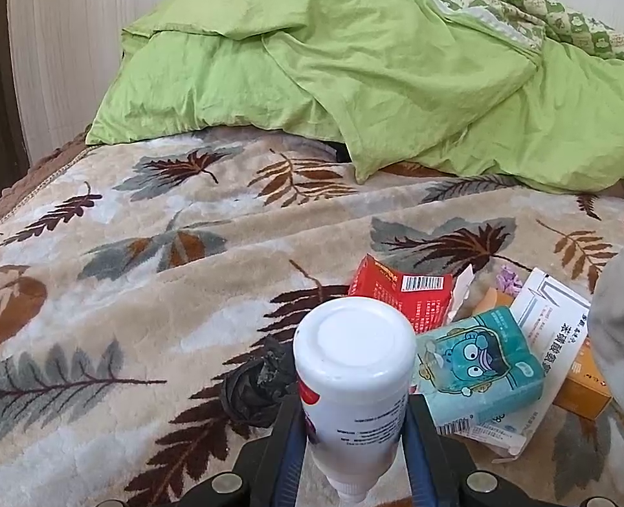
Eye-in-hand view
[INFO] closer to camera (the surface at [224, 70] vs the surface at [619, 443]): surface at [619, 443]
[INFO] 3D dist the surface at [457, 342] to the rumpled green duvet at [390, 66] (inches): 15
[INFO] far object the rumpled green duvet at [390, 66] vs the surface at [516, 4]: surface at [516, 4]
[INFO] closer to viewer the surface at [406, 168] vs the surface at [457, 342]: surface at [457, 342]
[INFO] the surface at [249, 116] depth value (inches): 19
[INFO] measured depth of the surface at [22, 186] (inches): 20
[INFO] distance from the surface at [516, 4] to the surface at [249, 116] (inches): 21
